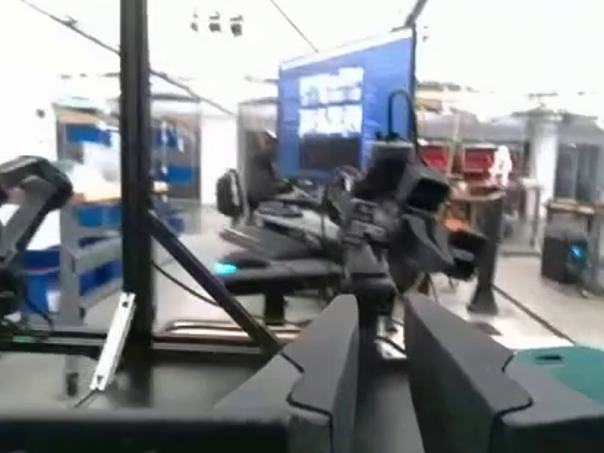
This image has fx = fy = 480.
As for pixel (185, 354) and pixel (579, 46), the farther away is pixel (579, 46).
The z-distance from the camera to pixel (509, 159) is 5.07 m.
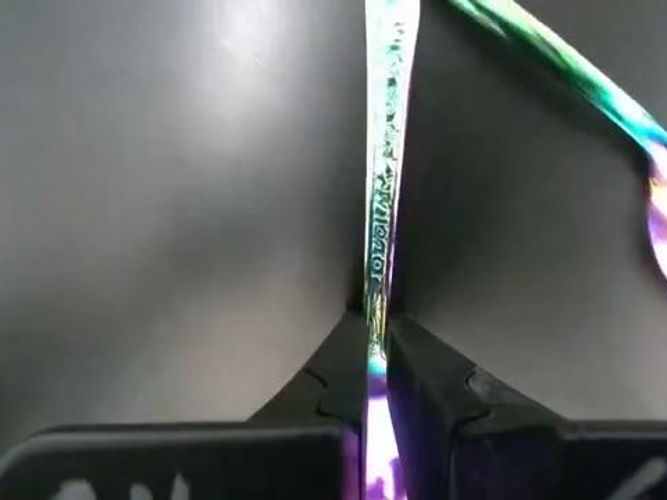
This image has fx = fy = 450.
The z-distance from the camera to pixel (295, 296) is 0.10 m.
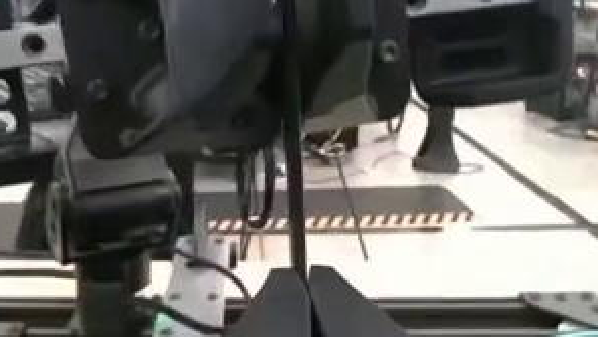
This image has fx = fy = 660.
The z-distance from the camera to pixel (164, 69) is 0.15 m.
